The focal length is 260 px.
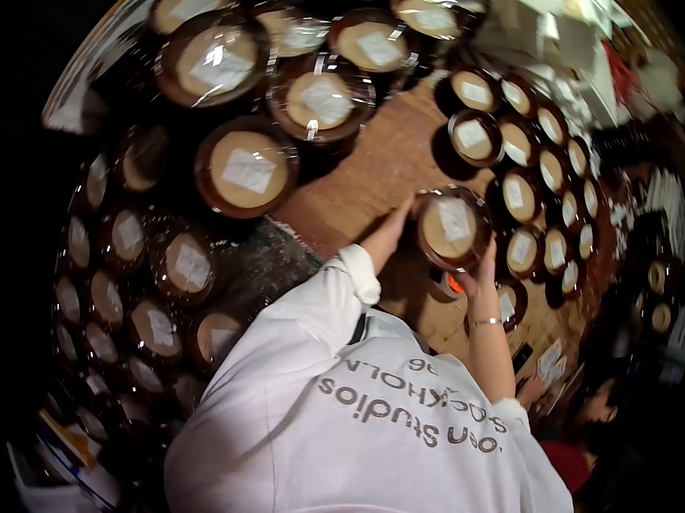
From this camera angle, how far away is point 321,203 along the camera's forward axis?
57.4 cm

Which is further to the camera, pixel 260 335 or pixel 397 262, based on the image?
pixel 397 262

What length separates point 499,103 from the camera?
50.7 cm

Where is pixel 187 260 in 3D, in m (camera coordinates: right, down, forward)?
(-0.261, 0.007, 0.390)

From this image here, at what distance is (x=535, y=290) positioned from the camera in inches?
25.48

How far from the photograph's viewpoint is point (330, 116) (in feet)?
1.151

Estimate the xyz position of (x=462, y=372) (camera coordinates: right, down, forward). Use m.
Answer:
(0.155, 0.150, 0.291)

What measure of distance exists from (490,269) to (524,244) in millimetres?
282

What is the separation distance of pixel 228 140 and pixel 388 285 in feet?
1.477

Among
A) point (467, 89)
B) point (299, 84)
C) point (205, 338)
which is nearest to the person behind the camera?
point (299, 84)

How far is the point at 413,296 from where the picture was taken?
2.002 feet

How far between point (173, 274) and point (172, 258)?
0.091 ft

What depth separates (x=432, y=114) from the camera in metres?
0.555

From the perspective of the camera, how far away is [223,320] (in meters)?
0.392

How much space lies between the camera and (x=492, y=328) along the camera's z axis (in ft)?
1.206

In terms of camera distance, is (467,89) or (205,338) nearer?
(205,338)

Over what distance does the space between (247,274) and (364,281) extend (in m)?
0.312

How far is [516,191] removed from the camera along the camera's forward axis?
556 millimetres

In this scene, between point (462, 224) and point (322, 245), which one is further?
point (322, 245)

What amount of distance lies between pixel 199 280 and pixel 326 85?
1.216ft

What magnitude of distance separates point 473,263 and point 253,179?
39.3cm

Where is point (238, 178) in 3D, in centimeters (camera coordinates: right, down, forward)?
(-15.7, -11.8, 36.4)

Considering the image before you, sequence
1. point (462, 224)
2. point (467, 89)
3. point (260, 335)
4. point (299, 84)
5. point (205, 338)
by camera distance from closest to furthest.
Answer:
point (260, 335), point (299, 84), point (205, 338), point (462, 224), point (467, 89)
